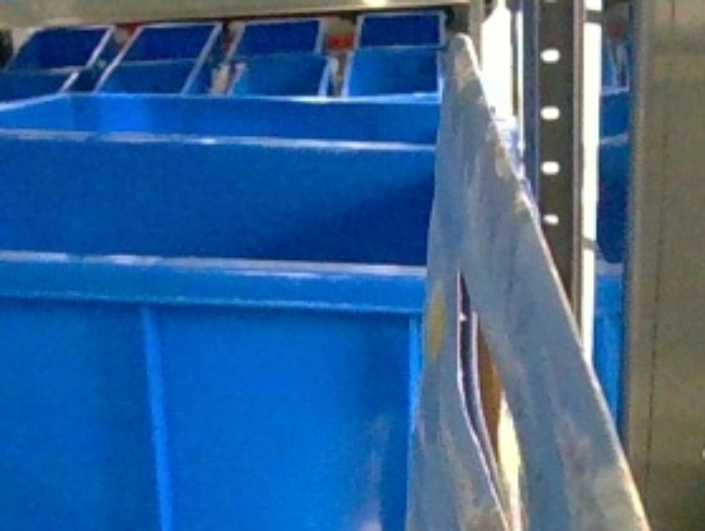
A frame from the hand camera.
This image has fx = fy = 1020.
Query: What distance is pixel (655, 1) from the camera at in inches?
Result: 7.3
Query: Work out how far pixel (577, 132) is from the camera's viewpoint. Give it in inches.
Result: 32.3
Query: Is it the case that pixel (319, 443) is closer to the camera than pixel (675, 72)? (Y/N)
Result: N
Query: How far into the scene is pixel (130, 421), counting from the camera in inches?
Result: 15.5
